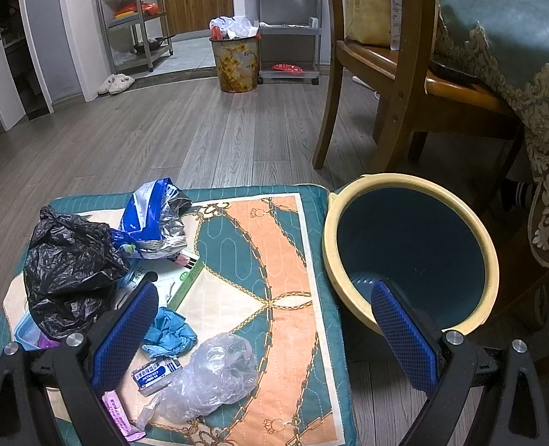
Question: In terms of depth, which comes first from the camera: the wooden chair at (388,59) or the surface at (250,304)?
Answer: the surface at (250,304)

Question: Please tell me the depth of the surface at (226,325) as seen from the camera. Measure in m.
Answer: 0.270 metres

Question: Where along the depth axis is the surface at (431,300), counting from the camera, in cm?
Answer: 40.6 centimetres

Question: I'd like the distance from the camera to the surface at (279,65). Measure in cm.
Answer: 127.8 centimetres

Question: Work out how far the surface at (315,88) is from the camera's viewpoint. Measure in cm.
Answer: 126.4 centimetres

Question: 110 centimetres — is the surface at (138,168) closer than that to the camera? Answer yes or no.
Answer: yes

